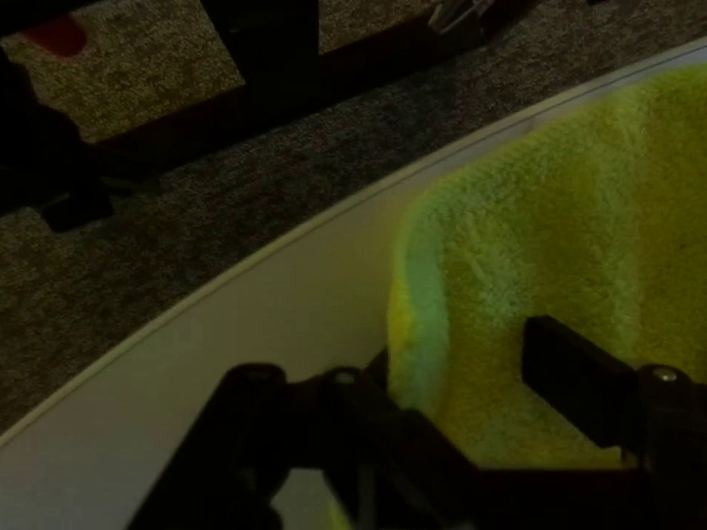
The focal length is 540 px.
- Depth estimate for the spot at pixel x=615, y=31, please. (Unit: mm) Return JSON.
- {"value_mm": 884}
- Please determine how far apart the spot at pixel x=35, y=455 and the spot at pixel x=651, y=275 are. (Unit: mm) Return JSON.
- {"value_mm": 190}
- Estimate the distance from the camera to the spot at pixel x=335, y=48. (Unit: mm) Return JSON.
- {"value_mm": 817}
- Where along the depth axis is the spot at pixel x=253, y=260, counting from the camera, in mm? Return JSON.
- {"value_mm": 159}
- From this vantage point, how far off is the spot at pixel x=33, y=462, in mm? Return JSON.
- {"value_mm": 161}
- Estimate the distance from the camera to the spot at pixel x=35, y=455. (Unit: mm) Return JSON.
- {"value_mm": 161}
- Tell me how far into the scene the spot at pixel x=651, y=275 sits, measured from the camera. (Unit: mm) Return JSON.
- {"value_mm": 160}
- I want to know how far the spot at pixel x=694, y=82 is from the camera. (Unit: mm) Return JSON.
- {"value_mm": 153}
